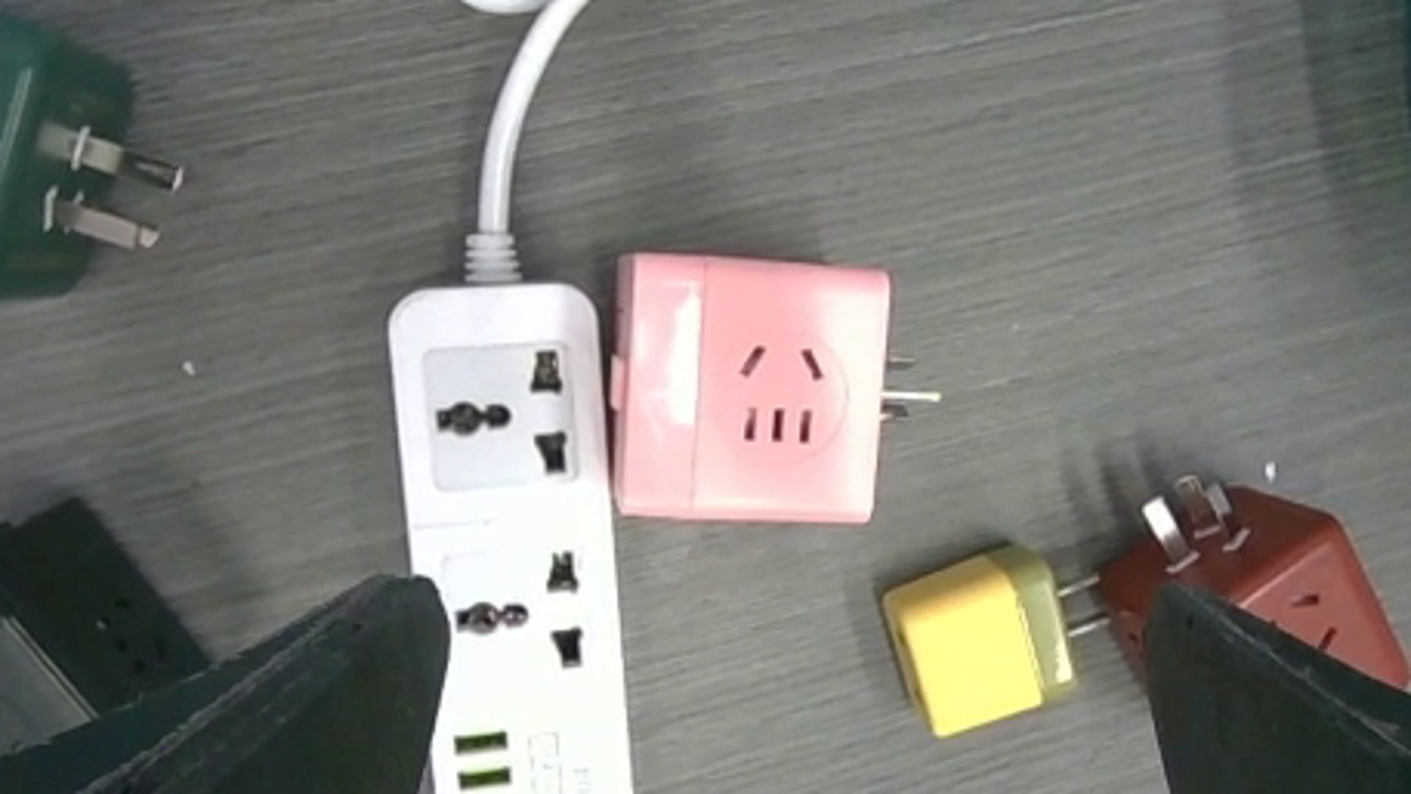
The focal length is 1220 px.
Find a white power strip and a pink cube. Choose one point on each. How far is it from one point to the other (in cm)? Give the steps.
White power strip: pixel (517, 603), depth ≈ 29.7 cm
Pink cube: pixel (748, 387), depth ≈ 27.4 cm
Gap across the image ≈ 7.8 cm
Depth gap = 29.7 - 27.4 = 2.3 cm
Straight-line distance = √(gap across the image² + depth gap²) = √(7.8² + 2.3²) = 8.1 cm
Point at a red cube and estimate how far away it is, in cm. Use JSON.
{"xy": [1282, 588], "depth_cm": 31.5}
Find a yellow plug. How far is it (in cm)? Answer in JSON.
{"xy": [977, 641], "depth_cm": 33.1}
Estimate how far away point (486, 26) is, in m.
0.305
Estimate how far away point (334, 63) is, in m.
0.298
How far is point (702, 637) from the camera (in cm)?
34.2
